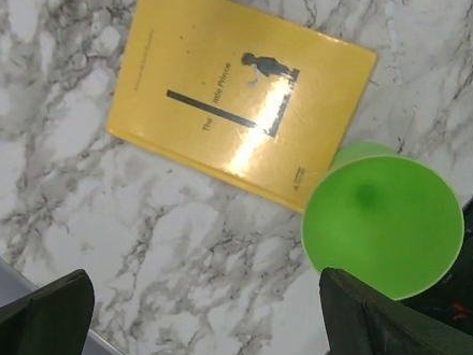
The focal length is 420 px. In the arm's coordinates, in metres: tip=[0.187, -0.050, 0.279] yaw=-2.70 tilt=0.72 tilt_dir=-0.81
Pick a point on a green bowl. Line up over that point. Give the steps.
Green bowl: at (410, 214)
Where the gripper would land: (290, 193)
Error right in the image ≈ 0.089 m
Error up in the image ≈ 0.001 m
Image right, in the arm's axes = (cos(yaw), sin(yaw)) = (cos(-2.70), sin(-2.70)) = (-0.904, -0.427)
Image up, in the arm's axes = (-sin(yaw), cos(yaw)) = (0.427, -0.904)
Move = error right * image right + error up * image up = 0.089 * (-0.904, -0.427) + 0.001 * (0.427, -0.904) = (-0.080, -0.039) m
Goal = tip + move = (0.187, -0.050) + (-0.080, -0.039) = (0.107, -0.089) m
Length of the move = sqrt((-0.080)^2 + (-0.039)^2) = 0.089 m
Lined up to begin with (within 0.02 m)? 0.089 >= 0.02, so no
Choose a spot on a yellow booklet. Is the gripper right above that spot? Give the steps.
Yellow booklet: at (240, 94)
Where the gripper would land: (290, 193)
Error right in the image ≈ -0.046 m
Error up in the image ≈ 0.088 m
Image right, in the arm's axes = (cos(yaw), sin(yaw)) = (cos(-2.70), sin(-2.70)) = (-0.904, -0.427)
Image up, in the arm's axes = (-sin(yaw), cos(yaw)) = (0.427, -0.904)
Move = error right * image right + error up * image up = -0.046 * (-0.904, -0.427) + 0.088 * (0.427, -0.904) = (0.079, -0.060) m
Goal = tip + move = (0.187, -0.050) + (0.079, -0.060) = (0.266, -0.110) m
Length of the move = sqrt(0.079^2 + (-0.060)^2) = 0.099 m
Lined up (within 0.02 m)? 0.099 >= 0.02, so no
